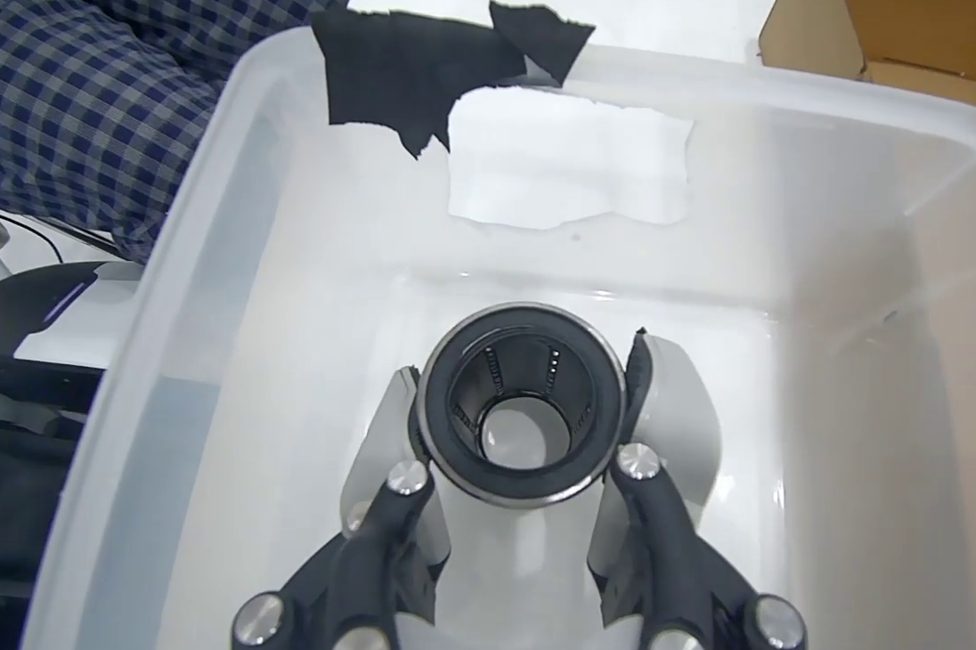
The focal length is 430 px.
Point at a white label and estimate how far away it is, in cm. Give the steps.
Pixel: (569, 171)
Edges: (451, 157), (686, 162)
Apparent size = sqrt((686 - 451)^2 + (162 - 157)^2) = 235 px
True size ≈ 6.9 cm
Distance = focal length * true size / apparent size = 430 * 6.9 / 235 = 12.6 cm
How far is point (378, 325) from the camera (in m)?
0.186
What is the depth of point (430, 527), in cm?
8.7
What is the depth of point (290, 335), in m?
0.137
